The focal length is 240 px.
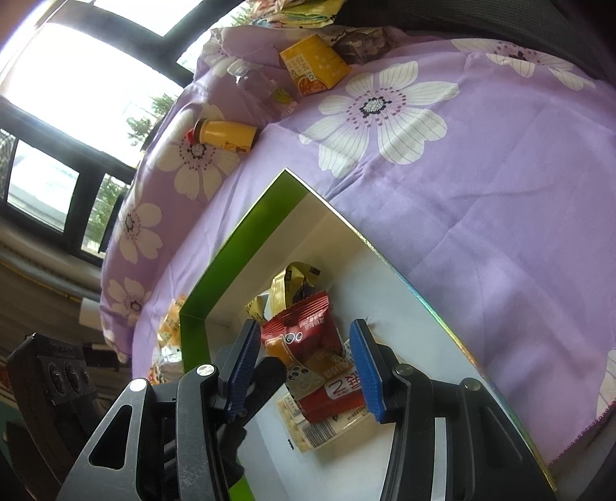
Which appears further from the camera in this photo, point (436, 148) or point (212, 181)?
point (212, 181)

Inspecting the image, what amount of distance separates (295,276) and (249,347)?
88 millimetres

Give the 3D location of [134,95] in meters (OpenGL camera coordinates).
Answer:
(-0.889, 0.870, -0.748)

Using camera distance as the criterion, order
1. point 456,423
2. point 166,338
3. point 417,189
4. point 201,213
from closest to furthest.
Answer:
point 456,423
point 417,189
point 166,338
point 201,213

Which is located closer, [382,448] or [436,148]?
[382,448]

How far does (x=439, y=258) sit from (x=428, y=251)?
1.1 cm

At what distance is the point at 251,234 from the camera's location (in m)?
0.220

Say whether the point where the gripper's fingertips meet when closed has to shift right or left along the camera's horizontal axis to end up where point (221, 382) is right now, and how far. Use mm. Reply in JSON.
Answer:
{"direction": "left", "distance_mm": 31}

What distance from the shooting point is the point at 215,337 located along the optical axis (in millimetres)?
258

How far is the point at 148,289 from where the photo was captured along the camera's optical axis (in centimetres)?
65.8

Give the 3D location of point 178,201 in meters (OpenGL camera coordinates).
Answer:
(-0.328, 0.159, -0.532)

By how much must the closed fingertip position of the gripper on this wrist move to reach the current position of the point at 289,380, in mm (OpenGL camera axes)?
(-12, -39, -12)

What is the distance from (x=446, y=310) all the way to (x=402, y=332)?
0.113 feet

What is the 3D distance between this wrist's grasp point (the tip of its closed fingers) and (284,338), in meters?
0.023

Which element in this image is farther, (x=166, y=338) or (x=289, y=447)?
(x=166, y=338)

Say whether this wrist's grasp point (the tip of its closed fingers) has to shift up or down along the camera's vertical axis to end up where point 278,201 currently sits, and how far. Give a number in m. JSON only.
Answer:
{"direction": "up", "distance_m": 0.093}

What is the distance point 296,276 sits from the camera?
0.178m

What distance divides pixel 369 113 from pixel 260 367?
12.51 inches

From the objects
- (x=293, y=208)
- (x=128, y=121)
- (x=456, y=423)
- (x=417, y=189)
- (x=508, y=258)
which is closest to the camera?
(x=456, y=423)

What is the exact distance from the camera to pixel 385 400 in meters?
0.068

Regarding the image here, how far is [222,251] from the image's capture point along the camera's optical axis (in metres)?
0.218

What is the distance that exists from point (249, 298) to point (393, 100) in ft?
1.047

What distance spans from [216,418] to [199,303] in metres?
0.202

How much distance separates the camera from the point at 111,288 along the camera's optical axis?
629 mm

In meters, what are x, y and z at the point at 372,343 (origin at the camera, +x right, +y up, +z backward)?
(0.028, -0.034, -0.095)

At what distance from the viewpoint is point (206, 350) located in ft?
0.761

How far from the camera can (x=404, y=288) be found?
0.161 metres
